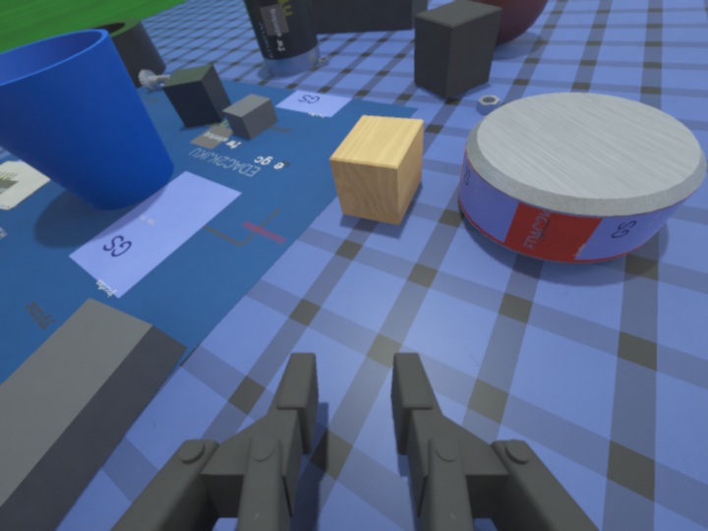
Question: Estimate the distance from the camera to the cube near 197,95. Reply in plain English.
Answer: It's about 9.5 in away.

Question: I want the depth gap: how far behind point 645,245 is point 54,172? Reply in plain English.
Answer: Approximately 1.8 in.

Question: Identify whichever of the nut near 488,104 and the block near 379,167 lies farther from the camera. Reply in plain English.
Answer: I think the nut.

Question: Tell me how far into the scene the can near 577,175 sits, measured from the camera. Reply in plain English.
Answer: Around 4.3 in.

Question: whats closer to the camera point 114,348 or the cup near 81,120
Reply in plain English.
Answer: Point 114,348, I think.

